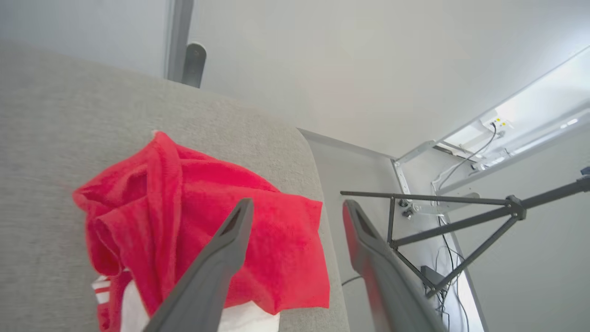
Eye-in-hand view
which one closer to camera, the garment at [193, 217] or the spot at pixel [287, 80]? Answer in a sentence.
=> When the garment at [193, 217] and the spot at pixel [287, 80] are compared by distance to the camera, the closer is the garment at [193, 217].
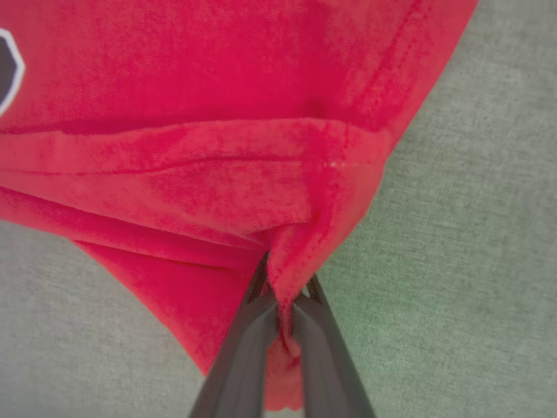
which one closer to camera, the spot at pixel [12, 368] or the spot at pixel [178, 319]? Answer in a sentence.
=> When the spot at pixel [12, 368] and the spot at pixel [178, 319] are compared by distance to the camera, the closer is the spot at pixel [178, 319].
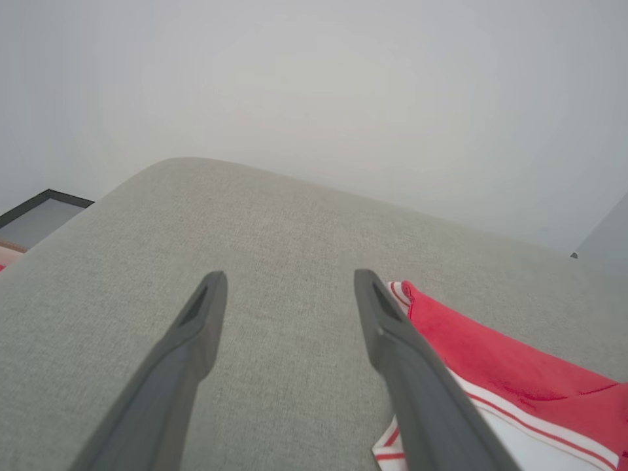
which one closer to camera, the garment at [498, 366] or the spot at pixel [95, 132]? Answer in a sentence.
=> When the garment at [498, 366] and the spot at pixel [95, 132] are compared by distance to the camera, the closer is the garment at [498, 366].
